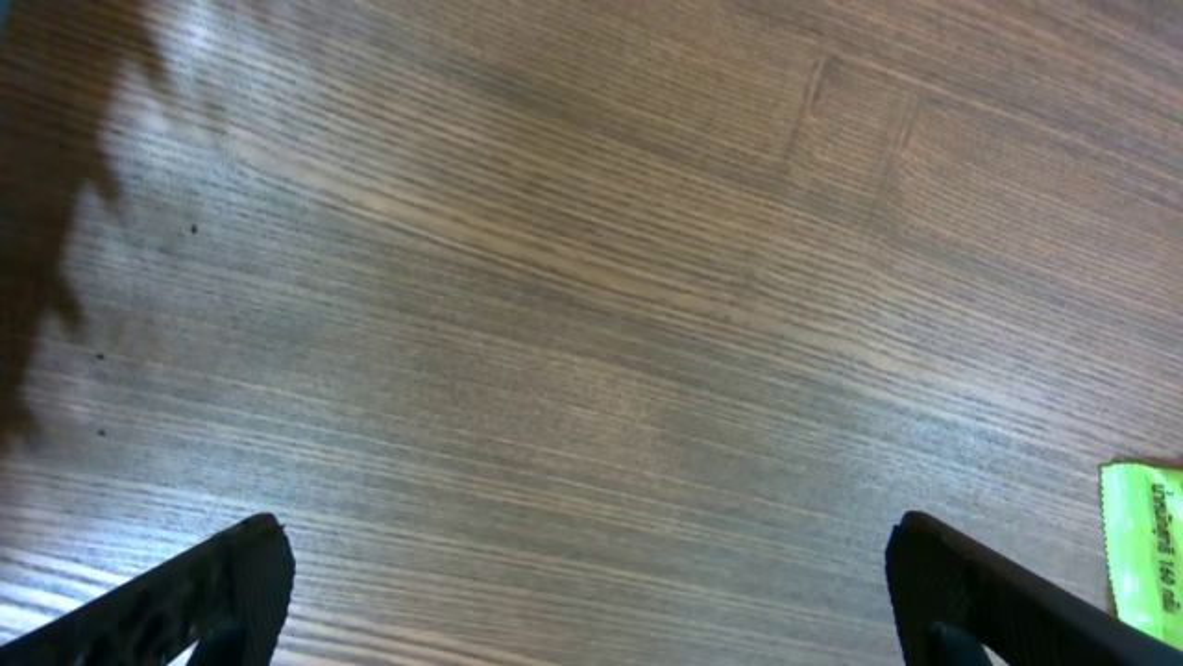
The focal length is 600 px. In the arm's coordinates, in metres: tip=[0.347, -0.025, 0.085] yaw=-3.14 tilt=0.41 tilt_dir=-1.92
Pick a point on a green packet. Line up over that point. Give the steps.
Green packet: pixel (1139, 487)
Going straight down, the gripper lands at: (543, 418)
Error right in the picture ≈ 0.224 m
Error up in the picture ≈ -0.030 m
Picture right, in the arm's axes = (cos(yaw), sin(yaw)) = (cos(-3.14), sin(-3.14)) = (-1.000, -0.002)
Picture up, in the arm's axes = (-sin(yaw), cos(yaw)) = (0.002, -1.000)
Move = error right × picture right + error up × picture up = 0.224 × (-1.000, -0.002) + (-0.030) × (0.002, -1.000) = (-0.224, 0.030) m
New position = tip + move = (0.347, -0.025) + (-0.224, 0.030) = (0.123, 0.005) m
Length of the move = √((-0.224)² + 0.030²) = 0.226 m
Already lined up (within 0.02 m)? 0.226 ≥ 0.02, so no
